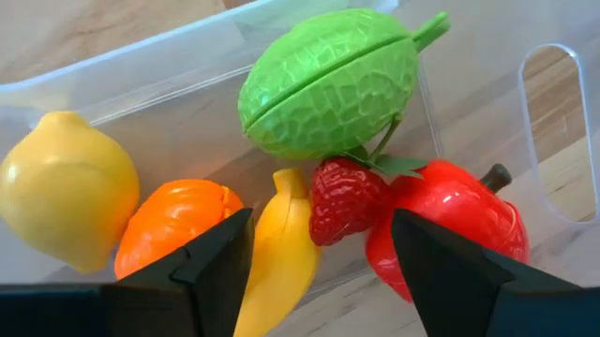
I'm trying to figure out where the banana is compared to the tips of the gripper fingers. Can you give me x, y, z in cm? The axes follow the camera: x right, y down, z forward.
(-1.9, 1.6, 1.1)
Relative to the camera, what is the 3D location of the lemon? Give three values in cm along the axes x right, y down, z forward.
(-8.3, 0.6, 10.5)
